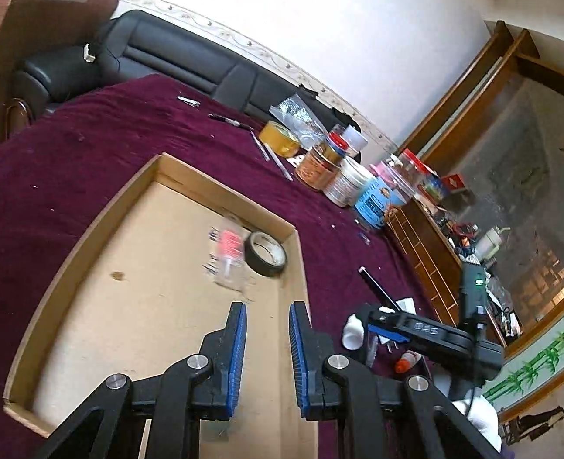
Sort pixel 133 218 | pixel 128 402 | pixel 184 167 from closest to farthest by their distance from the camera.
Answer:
pixel 128 402 → pixel 133 218 → pixel 184 167

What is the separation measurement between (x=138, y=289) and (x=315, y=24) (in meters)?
1.773

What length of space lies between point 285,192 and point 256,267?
0.242 meters

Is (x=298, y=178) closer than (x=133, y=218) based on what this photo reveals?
No

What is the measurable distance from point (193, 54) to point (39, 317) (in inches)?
58.81

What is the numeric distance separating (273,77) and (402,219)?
1.104m

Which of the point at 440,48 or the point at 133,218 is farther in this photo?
the point at 440,48

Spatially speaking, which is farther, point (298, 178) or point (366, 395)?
point (298, 178)

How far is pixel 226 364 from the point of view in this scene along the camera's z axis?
0.248ft

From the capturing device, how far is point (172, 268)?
228mm

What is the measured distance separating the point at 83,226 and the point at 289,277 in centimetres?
22.4

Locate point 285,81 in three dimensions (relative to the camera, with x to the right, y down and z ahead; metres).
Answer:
(0.036, -0.893, 1.450)

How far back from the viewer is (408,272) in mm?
619

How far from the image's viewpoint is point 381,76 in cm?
156.4

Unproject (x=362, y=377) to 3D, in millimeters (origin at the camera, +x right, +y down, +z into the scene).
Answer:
(24, 43, 68)

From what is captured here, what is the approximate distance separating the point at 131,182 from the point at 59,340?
0.154 metres

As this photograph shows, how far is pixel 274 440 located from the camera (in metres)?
0.166

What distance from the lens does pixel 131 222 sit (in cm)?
23.2

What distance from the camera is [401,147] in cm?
167.4

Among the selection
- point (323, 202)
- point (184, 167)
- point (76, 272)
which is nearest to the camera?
point (76, 272)

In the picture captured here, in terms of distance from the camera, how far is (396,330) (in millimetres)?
217

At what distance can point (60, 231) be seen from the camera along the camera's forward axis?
0.169 m

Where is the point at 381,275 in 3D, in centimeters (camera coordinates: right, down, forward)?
(20.9, 9.3, 52.8)
